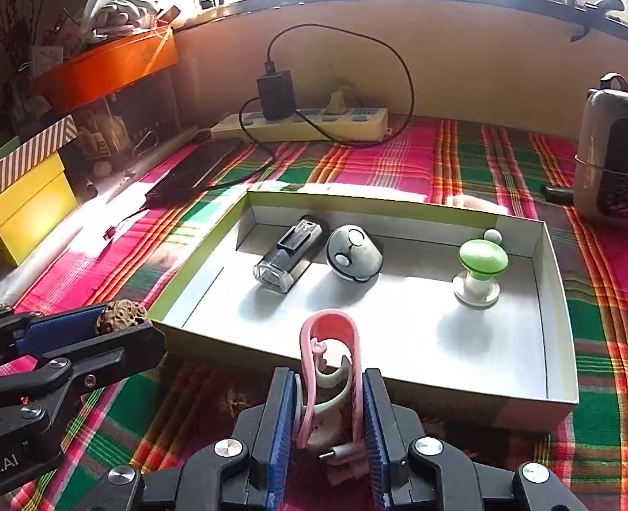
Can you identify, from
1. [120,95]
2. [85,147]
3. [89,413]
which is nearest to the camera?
[89,413]

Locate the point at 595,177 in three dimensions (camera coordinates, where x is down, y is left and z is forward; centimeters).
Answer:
(-7.8, -25.2, 24.0)

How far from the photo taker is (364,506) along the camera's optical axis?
0.133 meters

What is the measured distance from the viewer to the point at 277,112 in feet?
1.588

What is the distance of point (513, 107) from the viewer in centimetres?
44.6

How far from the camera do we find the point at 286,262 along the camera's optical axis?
0.796 ft

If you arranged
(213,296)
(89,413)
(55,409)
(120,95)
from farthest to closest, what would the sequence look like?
(120,95) > (213,296) > (89,413) > (55,409)

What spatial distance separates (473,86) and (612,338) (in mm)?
418

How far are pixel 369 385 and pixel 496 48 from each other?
51.6cm

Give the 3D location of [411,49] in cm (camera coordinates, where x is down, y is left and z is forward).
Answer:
(-31.0, -14.1, 45.2)

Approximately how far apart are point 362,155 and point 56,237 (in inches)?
16.50

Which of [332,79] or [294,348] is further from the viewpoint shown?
[332,79]

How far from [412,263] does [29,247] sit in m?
0.481

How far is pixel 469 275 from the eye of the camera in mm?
217

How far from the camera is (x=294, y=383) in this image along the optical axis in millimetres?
110

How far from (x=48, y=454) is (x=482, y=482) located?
110 millimetres

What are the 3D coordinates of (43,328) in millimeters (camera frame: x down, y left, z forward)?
(28, 120, 121)

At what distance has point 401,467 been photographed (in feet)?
0.222

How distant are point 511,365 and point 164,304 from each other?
8.54 inches

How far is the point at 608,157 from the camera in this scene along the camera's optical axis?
0.222 meters

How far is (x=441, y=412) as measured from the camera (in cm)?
15.3

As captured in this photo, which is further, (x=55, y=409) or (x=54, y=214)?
(x=54, y=214)
